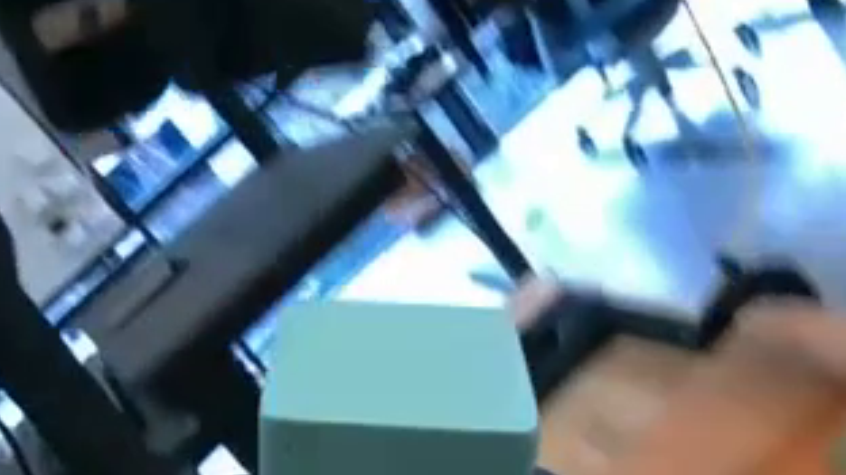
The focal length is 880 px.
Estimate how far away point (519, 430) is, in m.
0.09
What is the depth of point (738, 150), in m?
2.73
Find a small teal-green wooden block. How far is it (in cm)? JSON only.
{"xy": [399, 470], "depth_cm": 9.3}
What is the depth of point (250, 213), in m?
1.28
